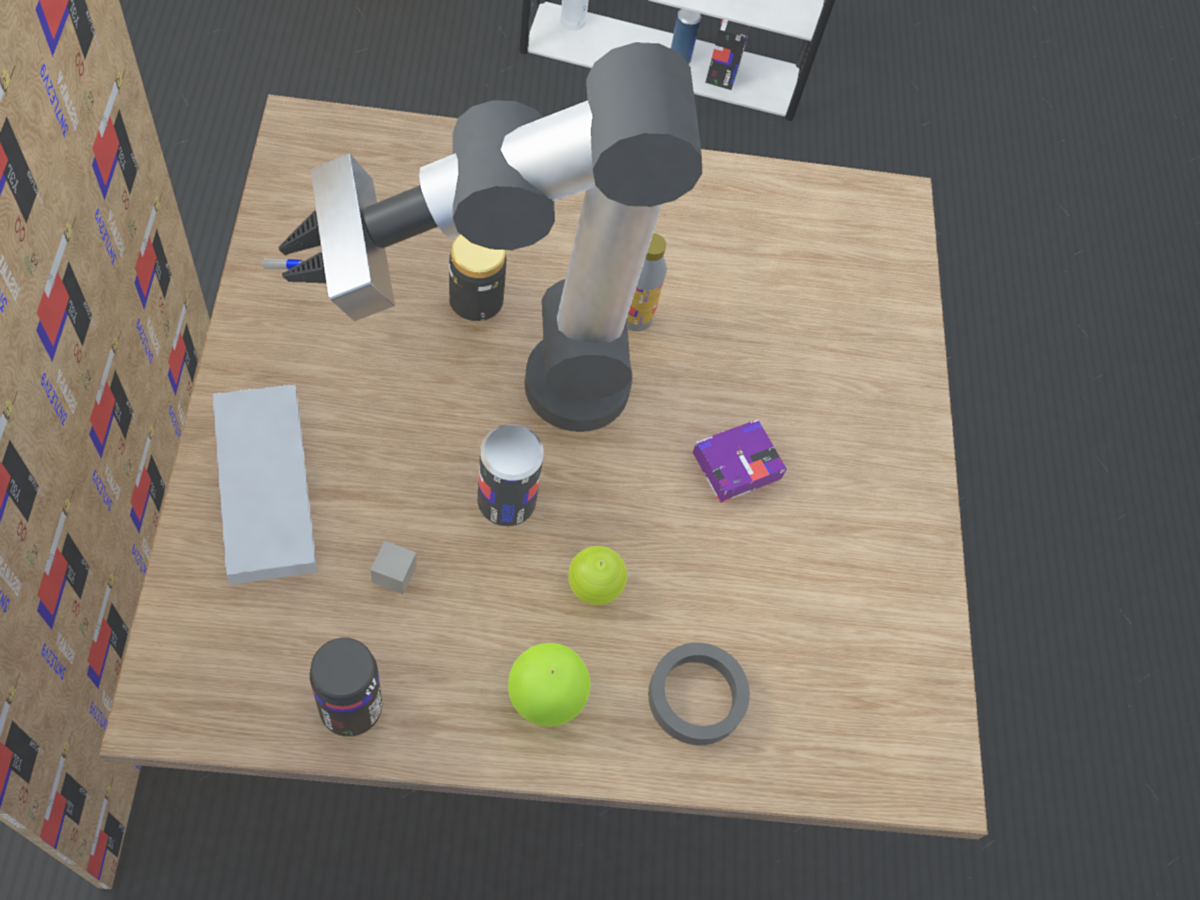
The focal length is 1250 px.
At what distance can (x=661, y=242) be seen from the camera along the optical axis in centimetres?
141.3

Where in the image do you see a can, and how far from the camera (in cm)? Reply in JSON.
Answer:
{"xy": [509, 474], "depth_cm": 127.8}

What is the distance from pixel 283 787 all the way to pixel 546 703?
37.95 inches

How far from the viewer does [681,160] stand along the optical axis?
3.474 ft

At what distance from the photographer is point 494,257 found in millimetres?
1429

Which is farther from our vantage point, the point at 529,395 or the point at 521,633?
the point at 529,395

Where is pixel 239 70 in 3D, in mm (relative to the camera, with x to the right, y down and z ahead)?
(-788, -830, 2726)

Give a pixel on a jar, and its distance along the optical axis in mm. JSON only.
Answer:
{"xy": [476, 280], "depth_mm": 1432}

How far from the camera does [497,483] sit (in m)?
1.292

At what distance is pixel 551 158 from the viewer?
1.111m

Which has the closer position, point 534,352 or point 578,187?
point 578,187

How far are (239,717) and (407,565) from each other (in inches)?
8.85

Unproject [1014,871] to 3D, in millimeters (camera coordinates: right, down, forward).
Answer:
(694, 706, 2088)

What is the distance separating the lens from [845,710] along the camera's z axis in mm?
1327

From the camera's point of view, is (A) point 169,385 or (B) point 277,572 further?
(A) point 169,385

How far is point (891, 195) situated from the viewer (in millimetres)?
1679

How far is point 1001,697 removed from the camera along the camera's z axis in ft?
7.326

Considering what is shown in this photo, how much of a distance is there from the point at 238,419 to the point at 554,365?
0.357 metres

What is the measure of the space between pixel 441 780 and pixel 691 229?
76.8 centimetres
